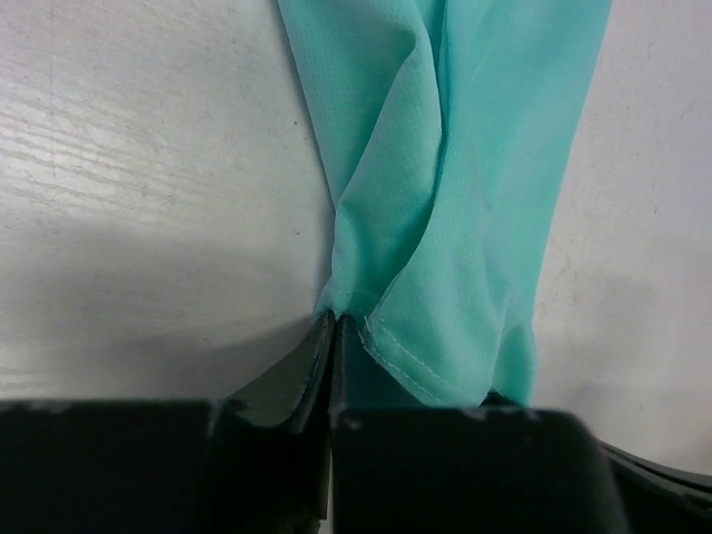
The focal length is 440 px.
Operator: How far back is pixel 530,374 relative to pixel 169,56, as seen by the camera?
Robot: 86 mm.
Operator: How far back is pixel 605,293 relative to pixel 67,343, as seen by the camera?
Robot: 143 mm.
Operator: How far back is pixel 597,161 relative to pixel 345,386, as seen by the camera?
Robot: 155 mm.
